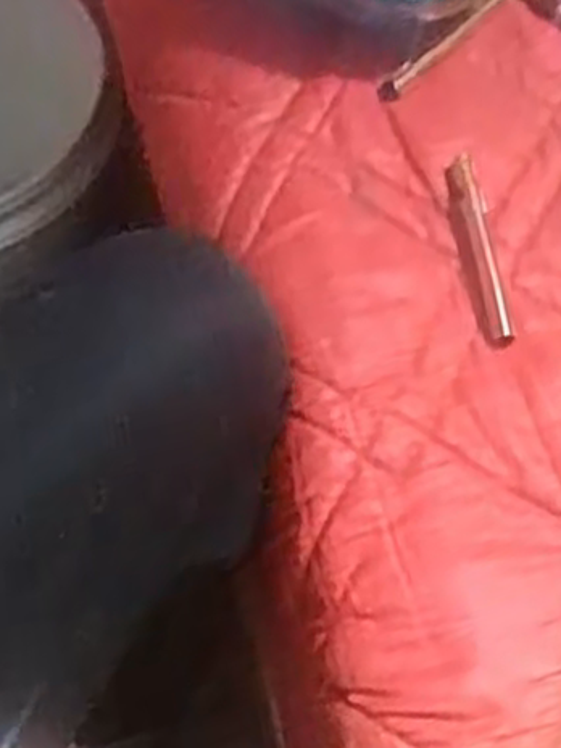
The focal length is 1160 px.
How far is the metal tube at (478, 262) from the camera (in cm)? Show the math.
Opposite edges: (456, 156), (500, 347)
Physical span ≈ 8.2 cm
Span in the image = sqrt((500 - 456)^2 + (347 - 156)^2) = 196 px
Distance = focal length * physical span / span in the image = 1160 * 8.2 / 196 = 48.5 cm
